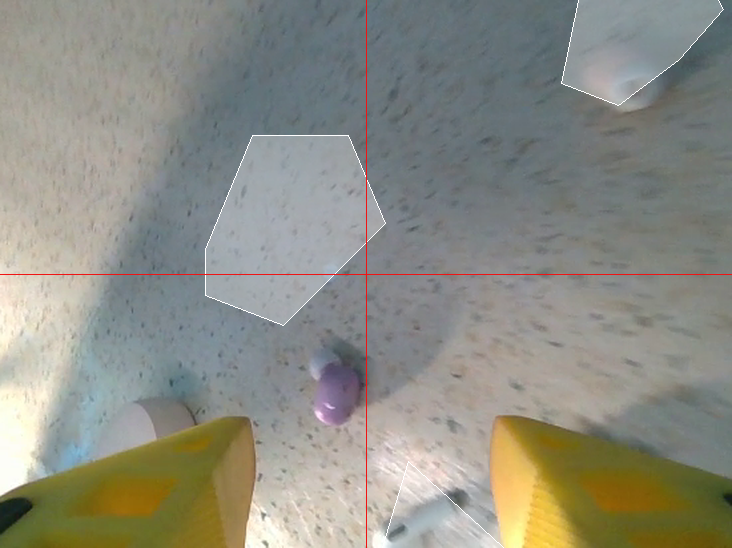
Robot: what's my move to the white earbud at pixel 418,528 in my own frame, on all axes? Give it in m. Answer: 0.016 to the right / 0.084 down / 0.043 forward
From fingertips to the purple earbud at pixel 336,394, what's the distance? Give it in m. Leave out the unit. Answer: 0.092
